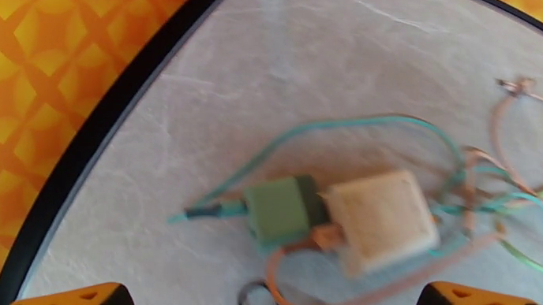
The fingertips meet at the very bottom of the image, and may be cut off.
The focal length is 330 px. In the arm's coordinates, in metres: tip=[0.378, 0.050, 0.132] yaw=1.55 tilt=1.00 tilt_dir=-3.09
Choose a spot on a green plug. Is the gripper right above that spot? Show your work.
Green plug: pixel (284, 206)
Spot straight below the gripper: (292, 303)
Offset right in the picture ≈ -0.002 m
Offset up in the picture ≈ 0.059 m
Picture right, in the arm's axes = (cos(yaw), sin(yaw)) = (cos(1.55), sin(1.55)) = (0.021, 1.000)
Picture up, in the arm's axes = (-sin(yaw), cos(yaw)) = (-1.000, 0.021)
Move = offset right × picture right + offset up × picture up = -0.002 × (0.021, 1.000) + 0.059 × (-1.000, 0.021) = (-0.059, -0.001) m
Goal = tip + move = (0.378, 0.050) + (-0.059, -0.001) = (0.319, 0.049) m
Length of the move = √((-0.059)² + (-0.001)²) = 0.059 m
Lined up (within 0.02 m)? 0.059 ≥ 0.02, so no
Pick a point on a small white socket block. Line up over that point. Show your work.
Small white socket block: pixel (382, 224)
Spot straight below the gripper: (292, 303)
Offset right in the picture ≈ 0.054 m
Offset up in the picture ≈ 0.042 m
Picture right, in the arm's axes = (cos(yaw), sin(yaw)) = (cos(1.55), sin(1.55)) = (0.021, 1.000)
Picture up, in the arm's axes = (-sin(yaw), cos(yaw)) = (-1.000, 0.021)
Move = offset right × picture right + offset up × picture up = 0.054 × (0.021, 1.000) + 0.042 × (-1.000, 0.021) = (-0.041, 0.055) m
Goal = tip + move = (0.378, 0.050) + (-0.041, 0.055) = (0.337, 0.105) m
Length of the move = √((-0.041)² + 0.055²) = 0.069 m
Lined up before moving (within 0.02 m)? 0.069 ≥ 0.02, so no
